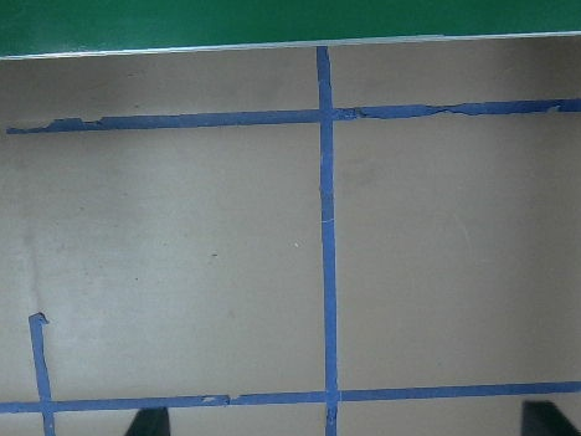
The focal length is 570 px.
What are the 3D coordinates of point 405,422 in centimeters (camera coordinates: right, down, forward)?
(10.7, 19.0, 53.4)

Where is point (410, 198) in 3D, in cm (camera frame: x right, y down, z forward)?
(10.3, -1.7, 48.9)

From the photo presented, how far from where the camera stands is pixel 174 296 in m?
0.51

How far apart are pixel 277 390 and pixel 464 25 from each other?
34.9 cm

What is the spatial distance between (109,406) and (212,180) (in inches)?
9.17

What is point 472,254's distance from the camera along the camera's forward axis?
0.50 metres

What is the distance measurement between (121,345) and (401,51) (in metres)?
0.35

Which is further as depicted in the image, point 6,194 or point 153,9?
point 6,194

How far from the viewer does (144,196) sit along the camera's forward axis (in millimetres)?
492

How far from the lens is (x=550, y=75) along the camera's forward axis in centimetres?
46.7

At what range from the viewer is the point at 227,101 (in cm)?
47.4

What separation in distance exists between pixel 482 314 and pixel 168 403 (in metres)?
0.30

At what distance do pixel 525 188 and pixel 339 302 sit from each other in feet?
0.62

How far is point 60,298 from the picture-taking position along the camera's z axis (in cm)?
51.2

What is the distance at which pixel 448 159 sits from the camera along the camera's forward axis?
18.95 inches

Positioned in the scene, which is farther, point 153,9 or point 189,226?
point 189,226

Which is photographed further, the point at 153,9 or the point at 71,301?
the point at 71,301

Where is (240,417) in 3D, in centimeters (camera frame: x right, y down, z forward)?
(-4.6, 18.5, 53.4)

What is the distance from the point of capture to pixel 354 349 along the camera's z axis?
518 millimetres

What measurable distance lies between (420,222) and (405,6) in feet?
0.64

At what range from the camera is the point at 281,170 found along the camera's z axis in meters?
0.49
